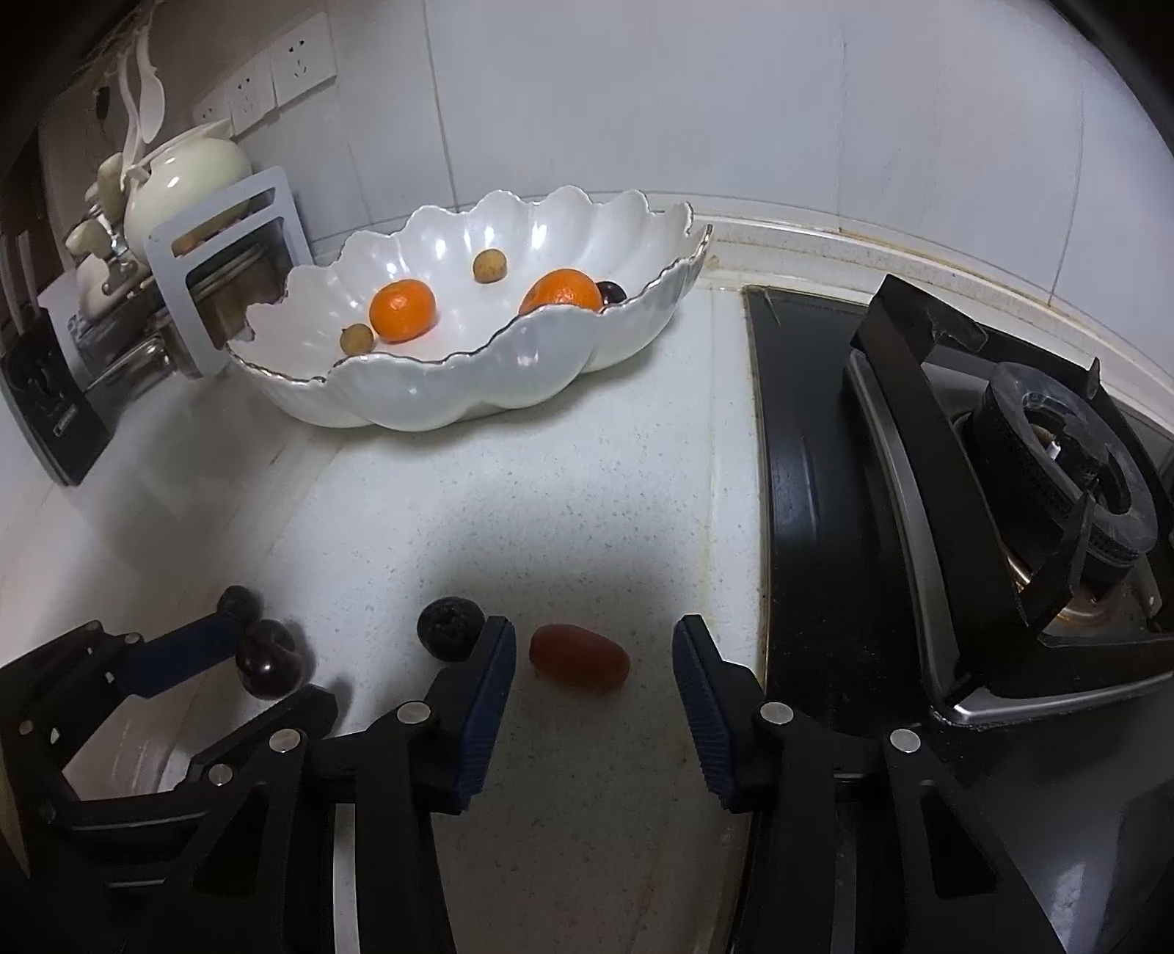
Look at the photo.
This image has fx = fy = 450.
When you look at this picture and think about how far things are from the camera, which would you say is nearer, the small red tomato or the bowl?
the small red tomato

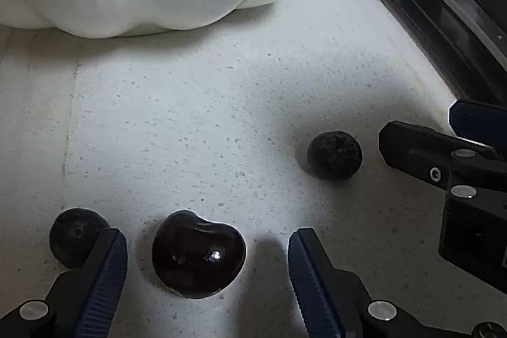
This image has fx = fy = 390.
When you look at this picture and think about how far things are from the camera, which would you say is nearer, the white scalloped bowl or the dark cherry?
the dark cherry

